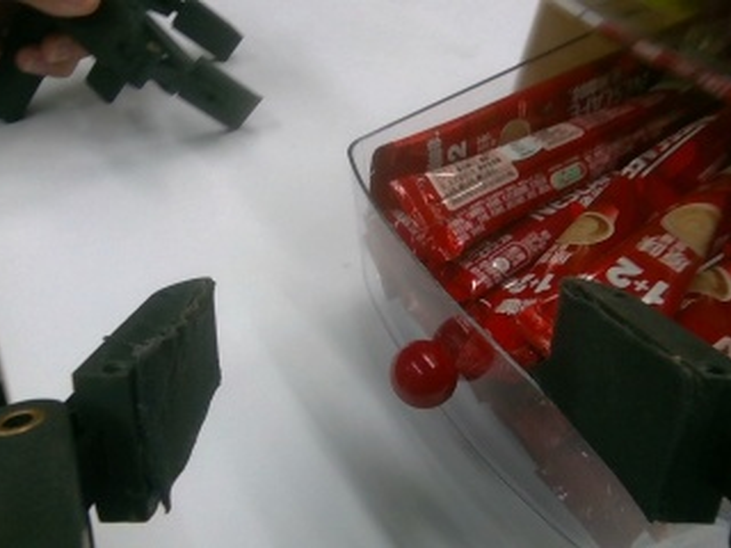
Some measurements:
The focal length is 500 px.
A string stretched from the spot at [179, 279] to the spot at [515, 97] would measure 143 mm.
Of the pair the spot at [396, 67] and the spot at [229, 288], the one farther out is the spot at [396, 67].
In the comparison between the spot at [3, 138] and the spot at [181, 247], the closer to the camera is the spot at [181, 247].
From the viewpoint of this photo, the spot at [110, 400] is 62 mm away.
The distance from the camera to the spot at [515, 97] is 161 mm.
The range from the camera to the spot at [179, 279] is 200 mm.
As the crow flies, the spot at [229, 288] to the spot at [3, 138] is 173 mm.
